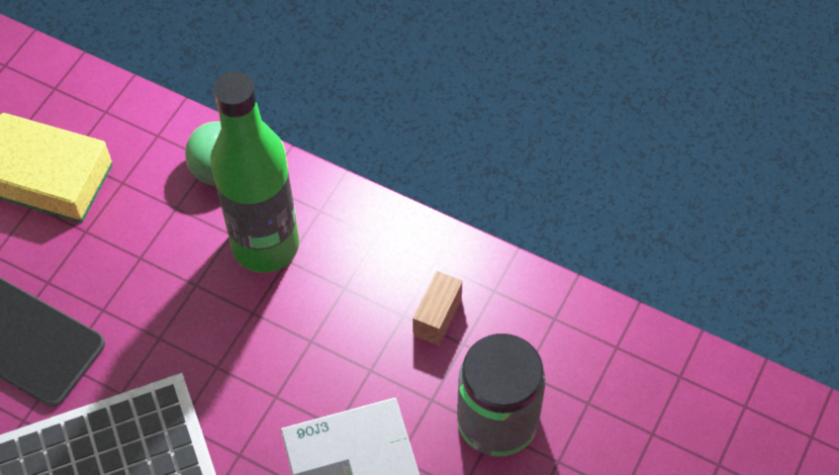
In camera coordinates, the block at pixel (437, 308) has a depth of 1.18 metres.
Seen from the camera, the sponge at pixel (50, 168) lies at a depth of 1.25 metres.
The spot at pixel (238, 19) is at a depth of 2.39 metres.
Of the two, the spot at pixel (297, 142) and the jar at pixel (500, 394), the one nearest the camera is the jar at pixel (500, 394).
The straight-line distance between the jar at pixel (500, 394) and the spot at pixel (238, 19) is 1.45 metres.
